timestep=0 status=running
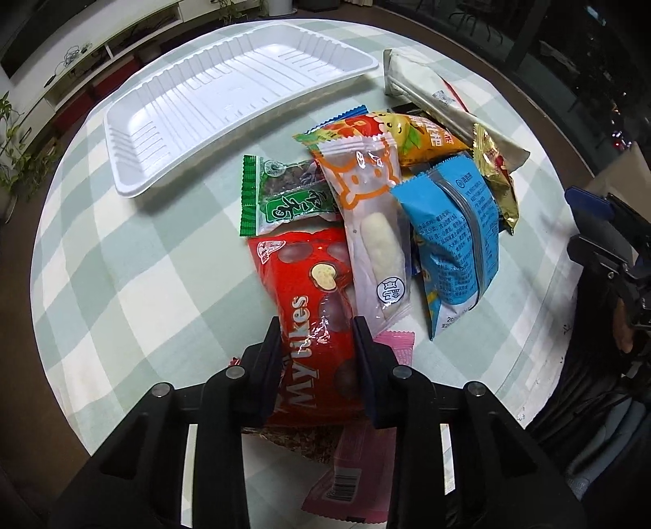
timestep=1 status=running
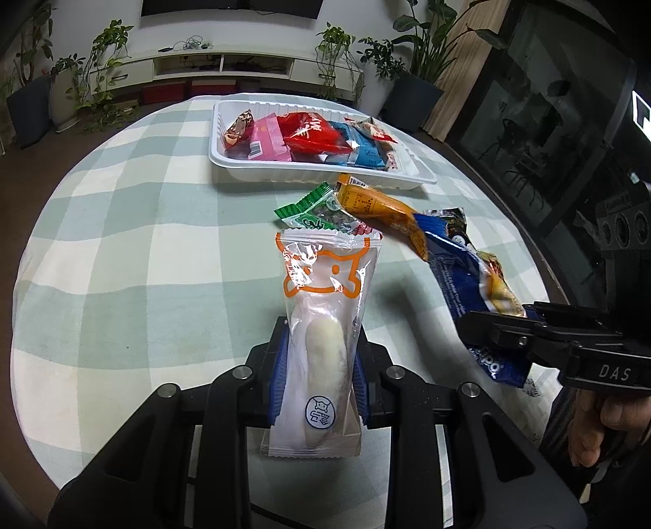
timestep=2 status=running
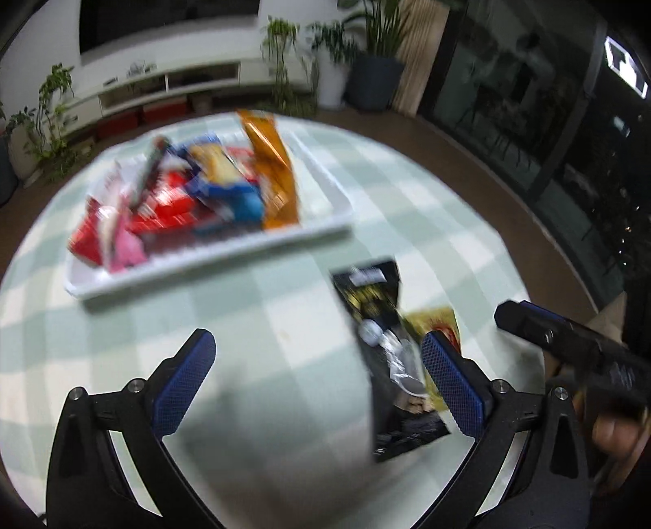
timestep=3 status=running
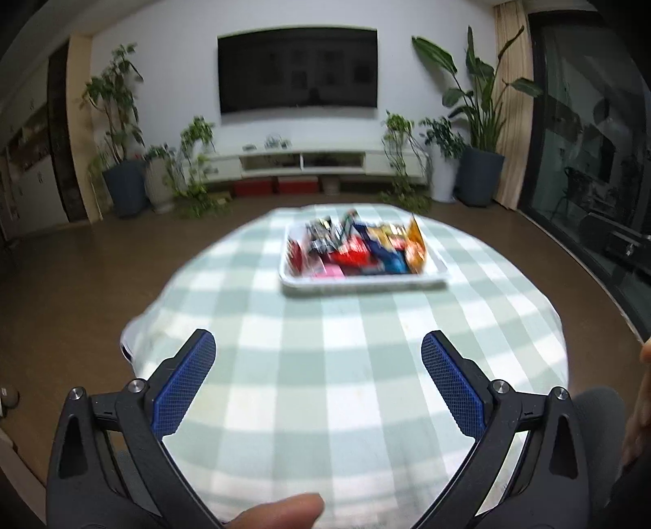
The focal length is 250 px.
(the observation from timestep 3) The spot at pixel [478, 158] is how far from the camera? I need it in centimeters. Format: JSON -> {"value_cm": 168.2}
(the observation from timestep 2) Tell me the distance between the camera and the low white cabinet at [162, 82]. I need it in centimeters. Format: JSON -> {"value_cm": 118.3}
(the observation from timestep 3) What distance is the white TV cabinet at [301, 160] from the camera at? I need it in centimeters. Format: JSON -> {"value_cm": 192.9}
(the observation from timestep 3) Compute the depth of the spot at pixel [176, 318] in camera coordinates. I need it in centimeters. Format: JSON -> {"value_cm": 34.1}
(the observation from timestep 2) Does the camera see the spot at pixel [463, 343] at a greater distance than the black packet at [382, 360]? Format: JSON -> {"value": true}
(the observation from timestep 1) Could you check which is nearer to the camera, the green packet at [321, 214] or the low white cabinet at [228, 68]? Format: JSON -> {"value": "green packet"}
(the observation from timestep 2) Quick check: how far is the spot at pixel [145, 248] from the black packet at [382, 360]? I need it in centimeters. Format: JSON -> {"value_cm": 21.1}
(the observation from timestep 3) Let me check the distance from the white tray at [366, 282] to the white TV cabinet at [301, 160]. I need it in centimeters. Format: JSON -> {"value_cm": 177.2}
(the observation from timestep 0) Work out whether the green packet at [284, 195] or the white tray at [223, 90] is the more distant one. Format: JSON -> {"value": "white tray"}
